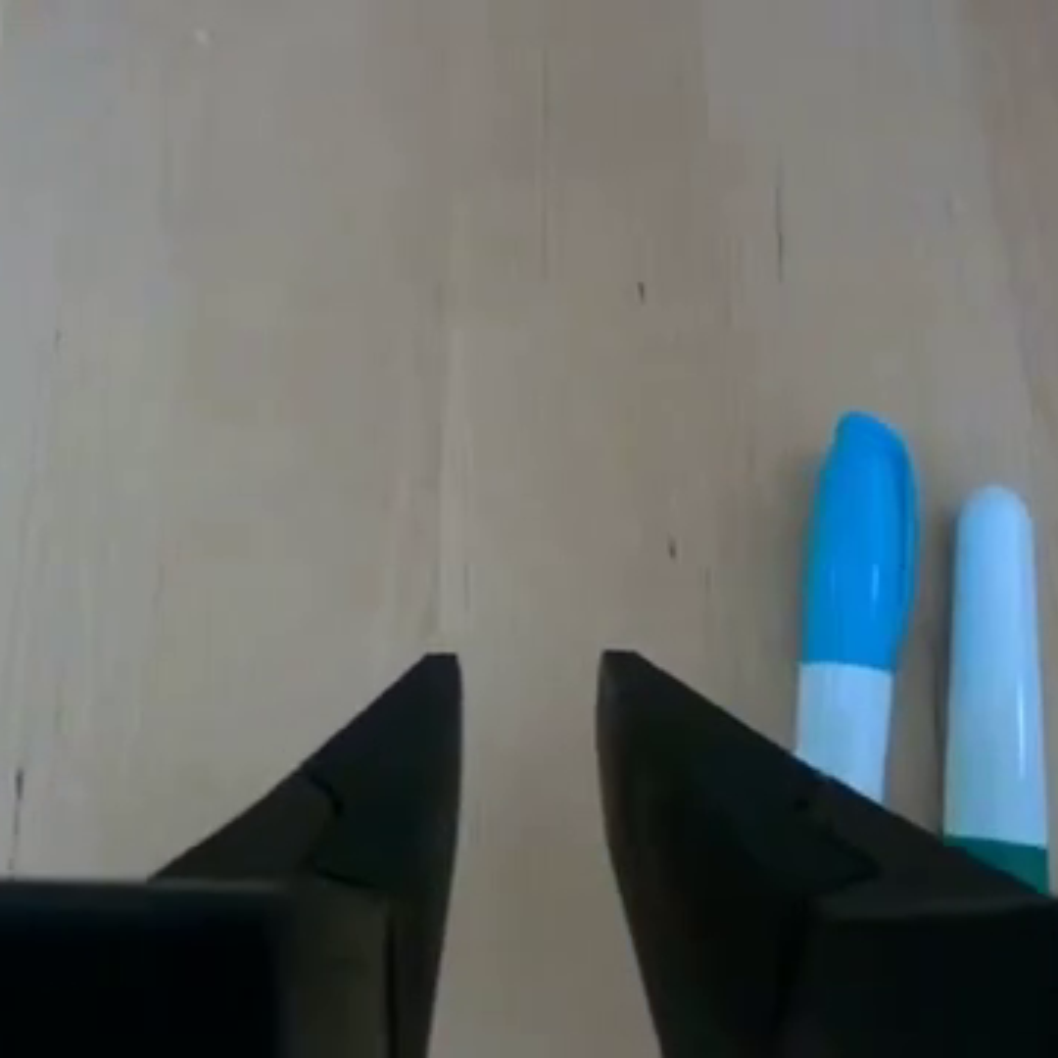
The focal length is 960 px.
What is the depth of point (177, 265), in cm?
18.1
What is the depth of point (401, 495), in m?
0.16
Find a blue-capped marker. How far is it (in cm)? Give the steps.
Location: (859, 559)
Edges: (807, 602), (909, 609)
Size in pixels = √((909 - 807)² + (609 - 602)²) = 102 px
Real size ≈ 1.4 cm
Distance = focal length × real size / size in pixels = 960 × 1.4 / 102 = 13.2 cm
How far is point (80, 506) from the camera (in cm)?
16.7
